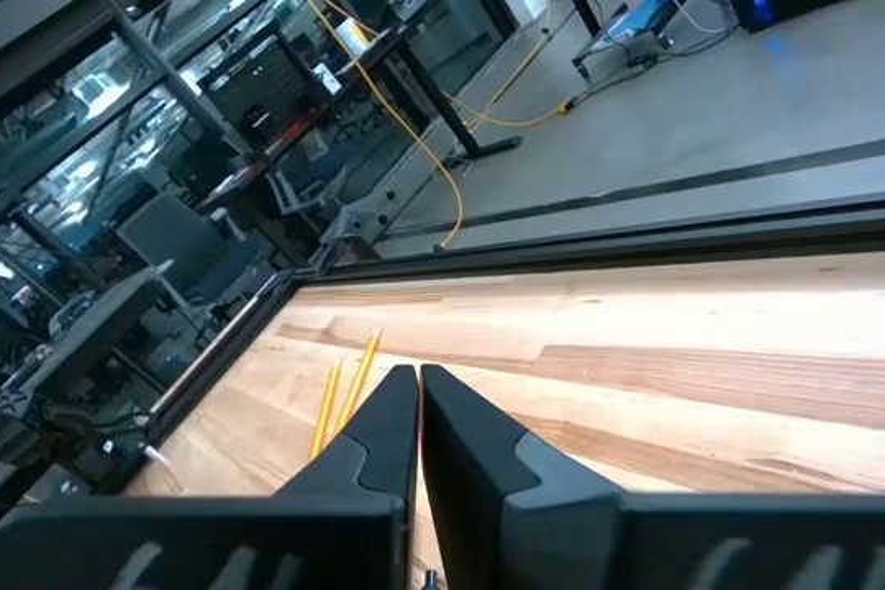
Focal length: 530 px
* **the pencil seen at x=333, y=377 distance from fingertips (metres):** 0.412
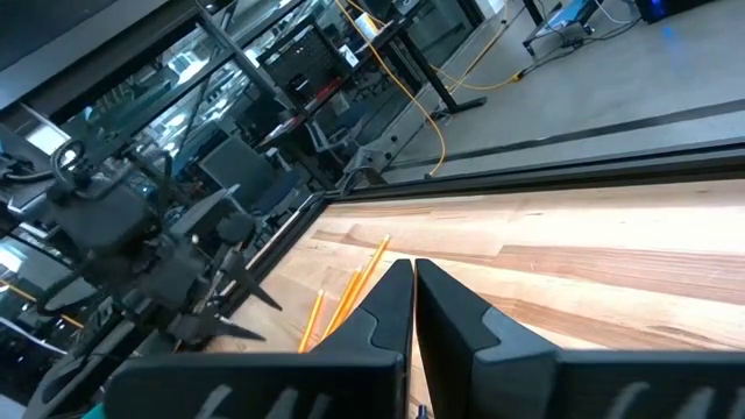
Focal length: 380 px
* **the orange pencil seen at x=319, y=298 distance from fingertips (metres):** 0.430
